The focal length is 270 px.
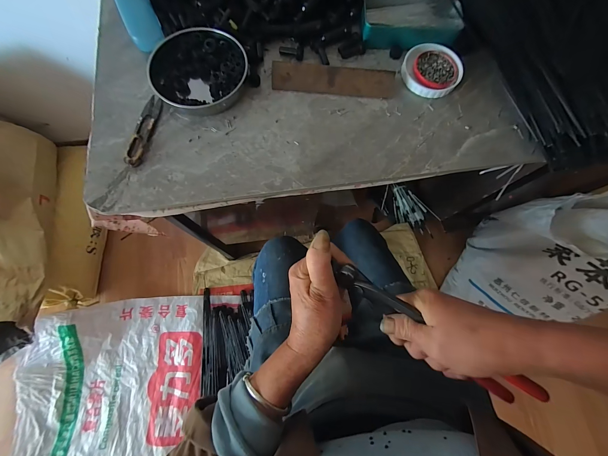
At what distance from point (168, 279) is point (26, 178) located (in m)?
0.58

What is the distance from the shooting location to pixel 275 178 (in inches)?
14.60

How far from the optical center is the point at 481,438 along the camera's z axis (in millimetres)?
201

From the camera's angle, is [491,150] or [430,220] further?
[430,220]

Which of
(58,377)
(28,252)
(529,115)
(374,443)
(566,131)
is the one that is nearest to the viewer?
(374,443)

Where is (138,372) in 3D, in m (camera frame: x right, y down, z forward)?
(-0.645, 0.563, 1.038)

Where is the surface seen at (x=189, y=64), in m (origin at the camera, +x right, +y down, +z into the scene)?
(-0.177, -0.253, 0.412)

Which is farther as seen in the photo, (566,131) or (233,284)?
(233,284)

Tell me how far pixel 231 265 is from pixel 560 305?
1122 millimetres

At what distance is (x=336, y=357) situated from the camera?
417 mm

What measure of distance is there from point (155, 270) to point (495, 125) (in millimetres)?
1226

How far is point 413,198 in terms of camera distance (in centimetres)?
114.3

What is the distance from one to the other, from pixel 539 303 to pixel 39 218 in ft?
5.50

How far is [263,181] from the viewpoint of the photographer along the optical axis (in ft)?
1.21

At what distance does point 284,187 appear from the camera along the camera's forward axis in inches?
14.44

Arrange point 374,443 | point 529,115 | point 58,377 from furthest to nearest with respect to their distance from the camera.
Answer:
point 58,377 → point 529,115 → point 374,443

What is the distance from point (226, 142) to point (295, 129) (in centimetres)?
10.2

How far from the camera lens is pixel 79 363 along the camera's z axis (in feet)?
3.31

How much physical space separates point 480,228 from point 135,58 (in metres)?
1.16

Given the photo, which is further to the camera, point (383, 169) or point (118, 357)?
point (118, 357)

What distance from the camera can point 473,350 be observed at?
0.662 feet

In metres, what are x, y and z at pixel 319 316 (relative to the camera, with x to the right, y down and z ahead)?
(0.015, 0.082, 0.248)

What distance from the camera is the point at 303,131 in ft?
1.29
